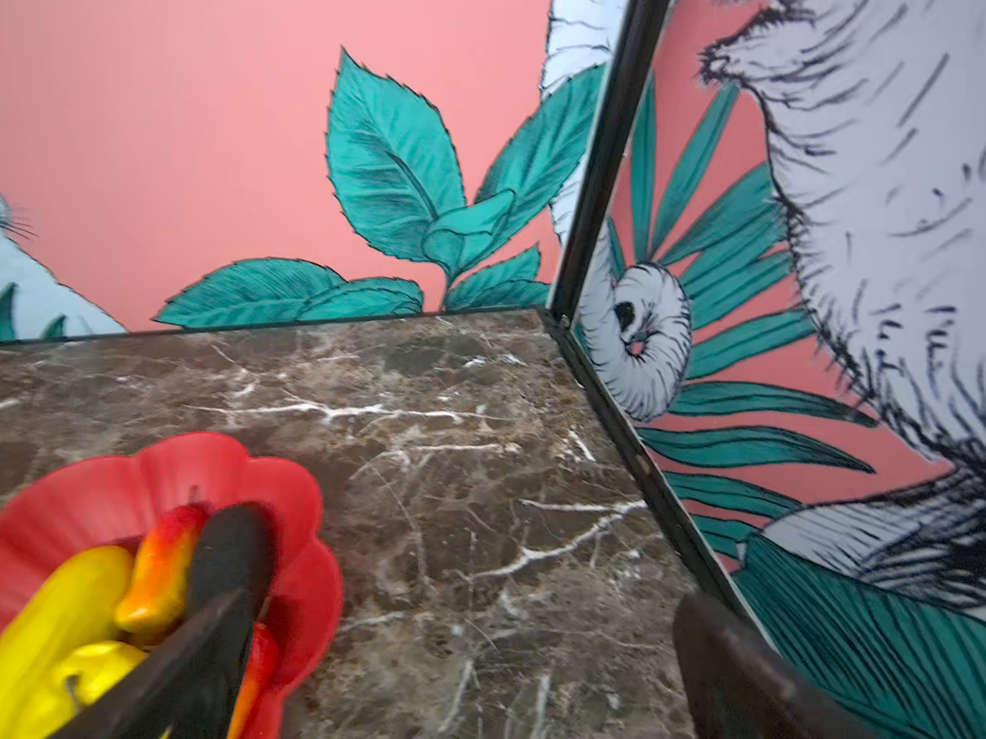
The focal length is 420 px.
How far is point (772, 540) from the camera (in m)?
0.347
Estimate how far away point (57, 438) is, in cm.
37.8
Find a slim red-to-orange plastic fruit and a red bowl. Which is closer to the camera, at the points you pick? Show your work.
Slim red-to-orange plastic fruit: pixel (149, 609), depth ~ 25.6 cm
Red bowl: pixel (99, 502), depth ~ 30.3 cm
Compare the depths: 25.6 < 30.3
Answer: slim red-to-orange plastic fruit
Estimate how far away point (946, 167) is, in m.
0.219
